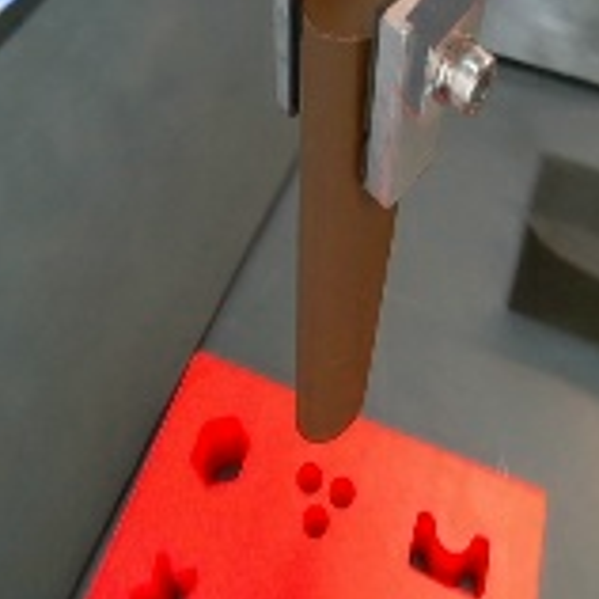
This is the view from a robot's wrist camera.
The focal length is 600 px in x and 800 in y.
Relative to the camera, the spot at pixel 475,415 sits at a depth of 42.4 cm.
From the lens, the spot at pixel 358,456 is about 36.4 cm away.
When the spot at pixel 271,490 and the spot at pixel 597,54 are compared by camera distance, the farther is the spot at pixel 597,54.
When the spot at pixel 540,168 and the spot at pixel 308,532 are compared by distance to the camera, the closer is the spot at pixel 308,532.
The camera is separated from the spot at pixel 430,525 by 34.8 cm.
